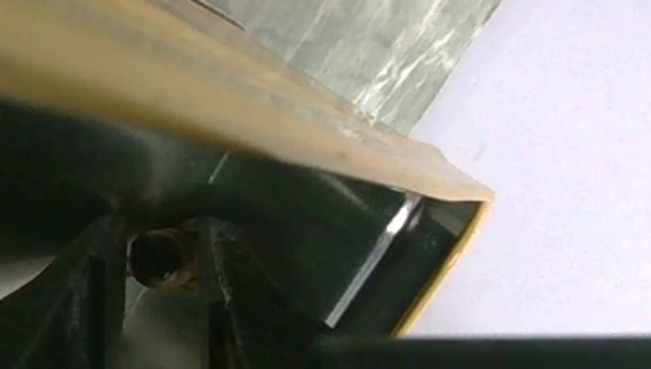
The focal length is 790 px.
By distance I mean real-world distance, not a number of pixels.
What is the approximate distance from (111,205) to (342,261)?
0.05 m

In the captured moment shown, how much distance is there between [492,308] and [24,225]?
0.967 feet

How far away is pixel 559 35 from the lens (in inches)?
15.34

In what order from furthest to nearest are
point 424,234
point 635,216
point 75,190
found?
point 635,216 > point 424,234 > point 75,190

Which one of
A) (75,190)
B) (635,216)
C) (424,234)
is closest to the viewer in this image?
(75,190)

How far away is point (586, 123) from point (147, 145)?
28.2 cm

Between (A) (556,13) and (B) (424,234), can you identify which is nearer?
(B) (424,234)

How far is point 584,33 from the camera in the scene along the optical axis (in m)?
0.39

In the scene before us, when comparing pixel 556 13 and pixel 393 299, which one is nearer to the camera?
pixel 393 299

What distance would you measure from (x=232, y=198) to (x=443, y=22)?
0.488 feet

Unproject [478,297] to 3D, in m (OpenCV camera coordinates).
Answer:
(0.069, 0.052, 0.388)

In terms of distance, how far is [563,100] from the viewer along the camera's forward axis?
1.270 feet

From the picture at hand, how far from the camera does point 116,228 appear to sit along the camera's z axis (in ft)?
0.47

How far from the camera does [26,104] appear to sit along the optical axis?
0.348ft

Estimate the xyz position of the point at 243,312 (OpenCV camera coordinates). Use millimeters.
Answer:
(-10, 15, 94)

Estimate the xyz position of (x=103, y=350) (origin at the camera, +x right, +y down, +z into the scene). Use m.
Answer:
(-0.038, 0.028, 0.131)

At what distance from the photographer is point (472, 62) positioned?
0.40 meters

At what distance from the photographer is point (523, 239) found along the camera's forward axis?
0.39 meters

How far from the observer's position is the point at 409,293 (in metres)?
0.16

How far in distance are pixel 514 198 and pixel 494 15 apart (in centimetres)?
8.9

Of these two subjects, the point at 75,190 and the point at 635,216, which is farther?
the point at 635,216

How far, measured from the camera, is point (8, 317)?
0.296 feet

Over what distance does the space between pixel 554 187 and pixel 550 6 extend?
0.09m
